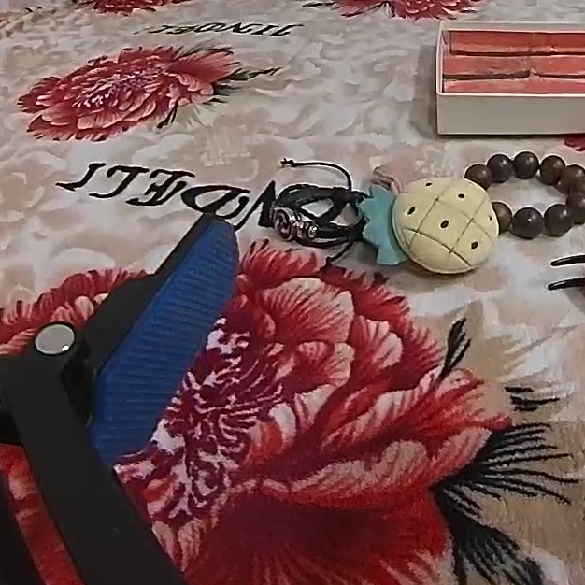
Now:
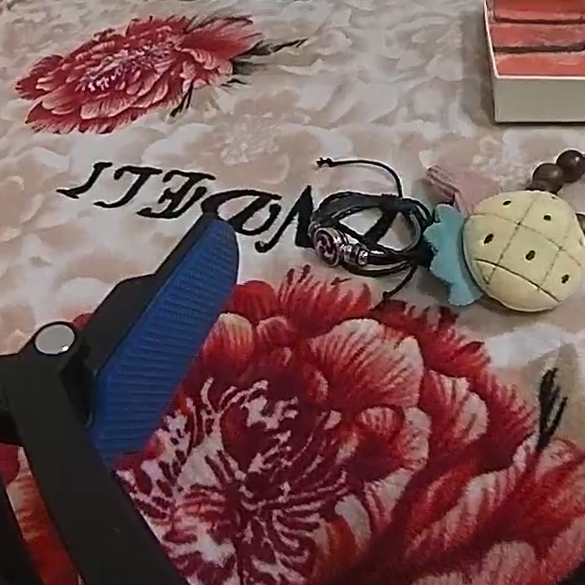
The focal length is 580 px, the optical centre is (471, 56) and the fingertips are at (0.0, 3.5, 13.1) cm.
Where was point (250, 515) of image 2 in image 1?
[201, 417]
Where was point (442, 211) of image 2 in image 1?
[376, 191]
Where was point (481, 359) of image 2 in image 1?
[402, 309]
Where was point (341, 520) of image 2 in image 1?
[273, 420]
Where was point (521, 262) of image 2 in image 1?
[437, 229]
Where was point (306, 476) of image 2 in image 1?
[250, 389]
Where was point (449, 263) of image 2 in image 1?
[378, 230]
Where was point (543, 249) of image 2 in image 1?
[455, 219]
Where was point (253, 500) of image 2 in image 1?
[205, 406]
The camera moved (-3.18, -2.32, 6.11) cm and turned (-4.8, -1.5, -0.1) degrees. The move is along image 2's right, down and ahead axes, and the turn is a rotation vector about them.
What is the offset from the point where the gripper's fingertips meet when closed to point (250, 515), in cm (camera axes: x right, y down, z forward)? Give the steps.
Match in image 1: (201, 417)
Lens distortion: too large to triangulate
Depth by eye ≈ 13.8 cm
Right of the camera ≈ -7.4 cm
Down from the camera ≈ 15.5 cm
From the fingertips = (right, down, depth) − fingertips = (-7.4, 15.5, 13.8) − (0.0, 3.5, 13.1) = (-7.4, 12.0, 0.7) cm
Is that point where the fingertips would close? no
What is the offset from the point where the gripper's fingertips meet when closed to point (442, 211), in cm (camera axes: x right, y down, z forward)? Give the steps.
Match in image 1: (376, 191)
Lens distortion: small
Without the rotation = (376, 191) rotated by (4.8, 1.5, 0.1) degrees = (393, 140)
Parallax in y = 140 − 211 = -71 px
Pixels from centre = 140 − 56 = 84 px
Depth = (focal length × move down − pixels from centre × move ahead) ÷ parallax = (580 × (-2.32) − 84 × 6.11) ÷ (-71) = (-1345.6 − 513.24) ÷ (-71) = -1858.84 ÷ (-71) = 26.2 cm
Right of the camera ≈ -1.3 cm
Down from the camera ≈ 7.2 cm
From the fingertips = (right, down, depth) − fingertips = (-1.3, 7.2, 26.2) − (0.0, 3.5, 13.1) = (-1.3, 3.7, 13.1) cm
Is that point where the fingertips would close? no
